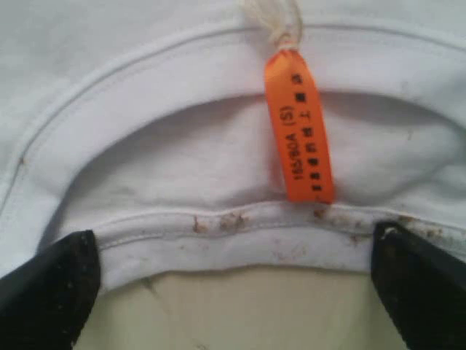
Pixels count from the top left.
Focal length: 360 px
lateral and vertical gripper move to the orange neck tag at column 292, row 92: 1.3 cm right; 5.6 cm up
the white T-shirt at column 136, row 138 left/right of gripper: left
the orange neck tag observed depth: 8.8 cm
